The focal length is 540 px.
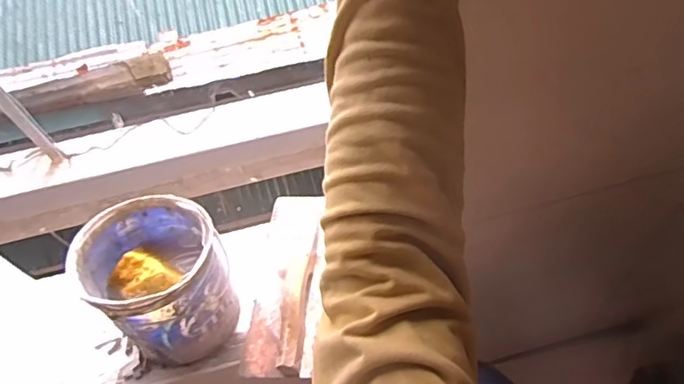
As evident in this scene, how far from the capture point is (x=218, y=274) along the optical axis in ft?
2.539

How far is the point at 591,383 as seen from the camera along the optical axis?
1.313 metres

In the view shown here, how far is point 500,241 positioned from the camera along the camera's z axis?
129.3cm

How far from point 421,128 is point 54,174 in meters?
2.658

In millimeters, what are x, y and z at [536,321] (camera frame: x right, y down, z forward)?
(489, 324, 1302)

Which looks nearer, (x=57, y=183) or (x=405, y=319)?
(x=405, y=319)

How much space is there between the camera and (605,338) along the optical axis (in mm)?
1273

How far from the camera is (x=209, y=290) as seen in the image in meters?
0.759

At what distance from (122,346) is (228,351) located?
0.523 feet

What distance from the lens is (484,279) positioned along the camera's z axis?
1338 mm

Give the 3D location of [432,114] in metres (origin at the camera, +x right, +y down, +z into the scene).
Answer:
(0.047, -0.039, 0.272)

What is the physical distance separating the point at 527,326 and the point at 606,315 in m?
0.192

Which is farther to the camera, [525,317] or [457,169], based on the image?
[525,317]

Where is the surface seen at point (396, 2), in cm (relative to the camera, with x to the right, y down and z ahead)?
(2.6, -8.9, 25.4)

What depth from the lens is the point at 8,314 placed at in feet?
2.845

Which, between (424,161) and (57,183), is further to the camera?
(57,183)

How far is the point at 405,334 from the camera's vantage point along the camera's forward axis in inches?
10.31

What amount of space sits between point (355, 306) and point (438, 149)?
91mm

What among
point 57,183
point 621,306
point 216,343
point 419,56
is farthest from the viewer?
point 57,183

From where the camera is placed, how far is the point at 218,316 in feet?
2.623

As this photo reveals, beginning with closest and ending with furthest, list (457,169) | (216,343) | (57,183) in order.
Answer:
(457,169)
(216,343)
(57,183)

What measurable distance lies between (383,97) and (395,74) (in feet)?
0.042
